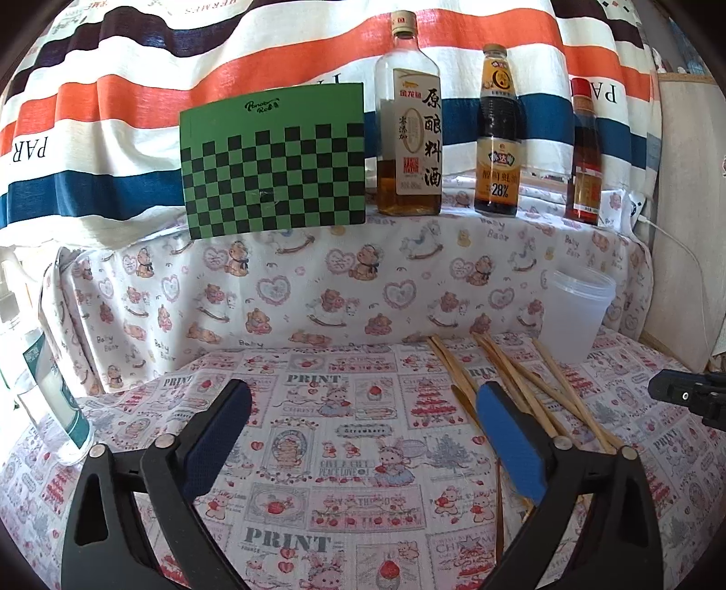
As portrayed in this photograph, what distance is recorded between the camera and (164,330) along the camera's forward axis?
0.936ft

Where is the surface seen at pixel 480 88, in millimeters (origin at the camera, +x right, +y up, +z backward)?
(155, 280, -259)

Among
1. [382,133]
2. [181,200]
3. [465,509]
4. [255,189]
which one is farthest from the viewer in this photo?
[181,200]

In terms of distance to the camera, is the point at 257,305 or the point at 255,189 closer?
the point at 255,189

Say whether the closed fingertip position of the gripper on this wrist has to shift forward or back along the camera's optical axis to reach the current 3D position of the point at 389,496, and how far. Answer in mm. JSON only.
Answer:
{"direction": "forward", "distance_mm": 22}

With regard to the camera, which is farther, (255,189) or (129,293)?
(129,293)

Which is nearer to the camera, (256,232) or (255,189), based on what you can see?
(255,189)

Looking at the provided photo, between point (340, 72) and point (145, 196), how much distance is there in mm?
286

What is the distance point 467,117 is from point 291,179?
24.9 centimetres

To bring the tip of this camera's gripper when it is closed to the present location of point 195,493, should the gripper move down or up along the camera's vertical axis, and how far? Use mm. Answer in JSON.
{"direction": "down", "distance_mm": 18}

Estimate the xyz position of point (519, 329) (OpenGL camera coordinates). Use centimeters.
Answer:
(21.8, -3.7, -34.1)

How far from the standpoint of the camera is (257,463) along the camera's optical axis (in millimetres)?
175

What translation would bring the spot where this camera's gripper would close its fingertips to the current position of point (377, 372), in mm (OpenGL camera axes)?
(17, -37, -151)

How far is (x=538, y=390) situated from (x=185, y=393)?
37.0cm

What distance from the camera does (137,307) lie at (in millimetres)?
279

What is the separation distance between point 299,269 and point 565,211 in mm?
429

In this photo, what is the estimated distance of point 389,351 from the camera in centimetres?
31.6

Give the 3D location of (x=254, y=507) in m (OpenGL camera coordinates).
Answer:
(-0.071, -0.137, -0.139)

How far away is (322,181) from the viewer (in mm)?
224

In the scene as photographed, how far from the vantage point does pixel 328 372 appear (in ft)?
0.92

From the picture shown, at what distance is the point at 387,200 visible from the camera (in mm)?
281

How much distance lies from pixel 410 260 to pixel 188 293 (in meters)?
0.25

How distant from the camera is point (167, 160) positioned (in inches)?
9.85

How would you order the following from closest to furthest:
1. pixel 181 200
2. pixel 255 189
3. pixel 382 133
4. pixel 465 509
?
1. pixel 465 509
2. pixel 255 189
3. pixel 382 133
4. pixel 181 200

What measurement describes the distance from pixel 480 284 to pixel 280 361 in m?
0.25

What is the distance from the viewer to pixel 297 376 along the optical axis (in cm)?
27.5

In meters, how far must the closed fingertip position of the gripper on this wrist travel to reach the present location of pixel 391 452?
0.10
